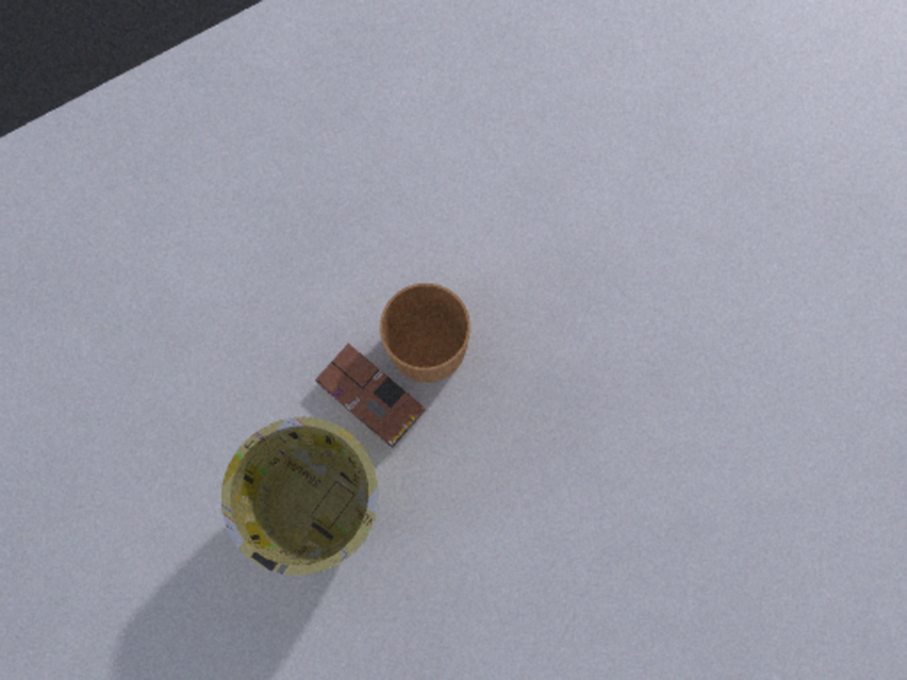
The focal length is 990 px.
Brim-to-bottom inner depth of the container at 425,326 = 33 millimetres
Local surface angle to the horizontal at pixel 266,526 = 75 degrees
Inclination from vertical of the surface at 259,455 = 7 degrees
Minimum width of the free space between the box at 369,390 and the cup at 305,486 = 21 millimetres
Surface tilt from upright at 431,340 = 90 degrees
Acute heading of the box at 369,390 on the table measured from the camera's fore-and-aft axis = 47 degrees
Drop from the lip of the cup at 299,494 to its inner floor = 60 millimetres
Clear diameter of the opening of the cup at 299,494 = 66 millimetres
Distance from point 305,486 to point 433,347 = 102 millimetres
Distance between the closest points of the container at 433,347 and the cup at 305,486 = 48 millimetres
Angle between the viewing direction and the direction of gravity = 15 degrees
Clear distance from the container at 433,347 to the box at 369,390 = 7 millimetres
